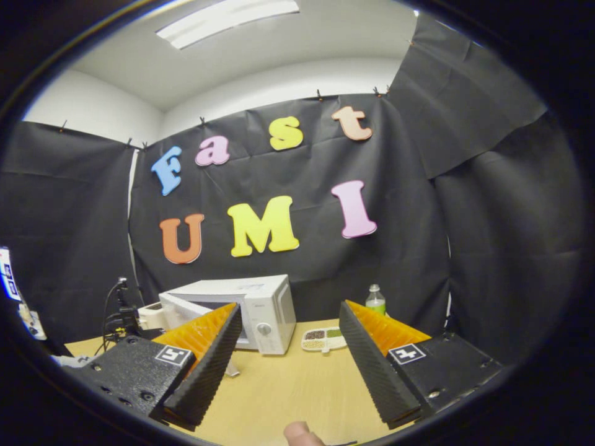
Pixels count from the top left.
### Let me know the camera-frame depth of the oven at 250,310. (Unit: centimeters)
49.8 cm

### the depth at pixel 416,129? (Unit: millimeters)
760 mm

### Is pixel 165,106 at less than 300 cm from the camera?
yep

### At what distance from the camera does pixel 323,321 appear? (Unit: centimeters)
75.1 cm

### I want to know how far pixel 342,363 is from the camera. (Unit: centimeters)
40.1 cm

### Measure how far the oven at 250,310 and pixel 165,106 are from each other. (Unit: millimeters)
2308 mm

